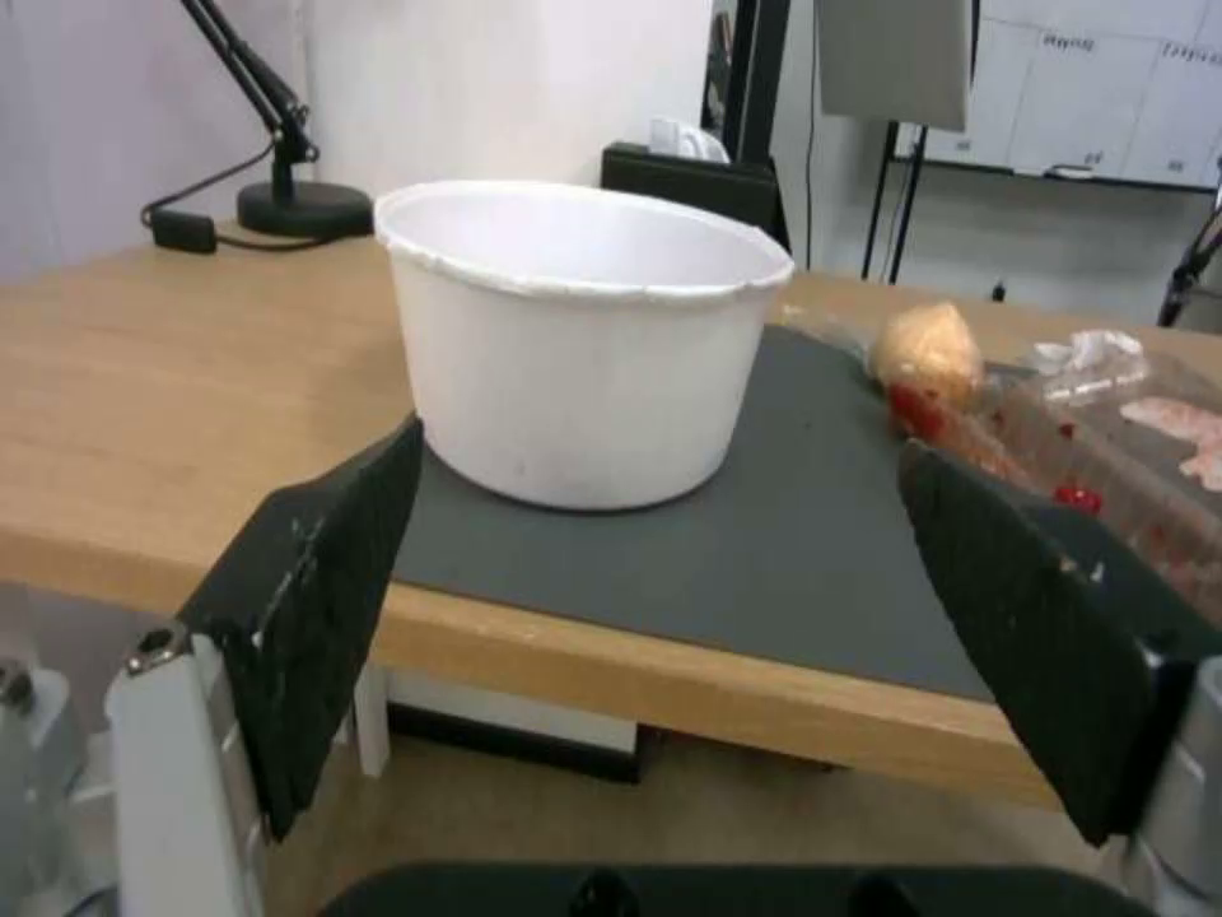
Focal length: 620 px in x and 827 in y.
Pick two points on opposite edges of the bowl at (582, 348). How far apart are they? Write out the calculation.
Actual size ≈ 17.6 cm
Opposite edges: (400, 318), (748, 376)
Size in pixels = √((748 - 400)² + (376 - 318)²) = 353 px
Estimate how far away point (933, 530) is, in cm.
11.6
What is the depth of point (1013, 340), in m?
0.632
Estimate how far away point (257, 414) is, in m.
0.363
